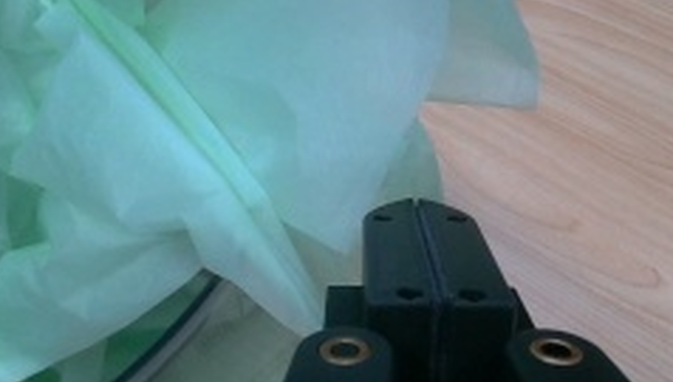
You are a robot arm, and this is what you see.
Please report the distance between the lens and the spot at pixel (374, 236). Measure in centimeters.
10.2 centimeters.

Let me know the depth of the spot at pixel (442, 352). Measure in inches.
3.2 inches.

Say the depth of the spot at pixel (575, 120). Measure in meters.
0.316 meters.

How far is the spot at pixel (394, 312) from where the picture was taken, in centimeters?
7.9 centimeters.

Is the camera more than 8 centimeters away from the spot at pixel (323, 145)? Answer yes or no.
Yes.

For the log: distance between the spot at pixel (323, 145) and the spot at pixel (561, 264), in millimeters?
161 millimeters.

